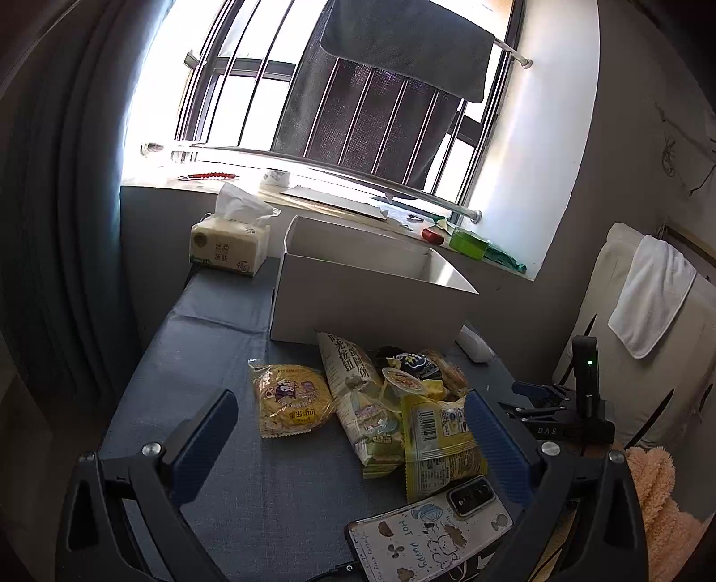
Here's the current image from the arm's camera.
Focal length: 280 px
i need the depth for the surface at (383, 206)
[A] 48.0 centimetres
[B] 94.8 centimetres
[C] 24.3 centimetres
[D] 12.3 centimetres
[B]
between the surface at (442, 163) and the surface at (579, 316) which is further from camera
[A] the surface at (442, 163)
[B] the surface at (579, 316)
[A]
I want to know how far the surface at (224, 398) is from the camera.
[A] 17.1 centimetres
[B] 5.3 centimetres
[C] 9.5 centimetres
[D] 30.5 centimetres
[C]
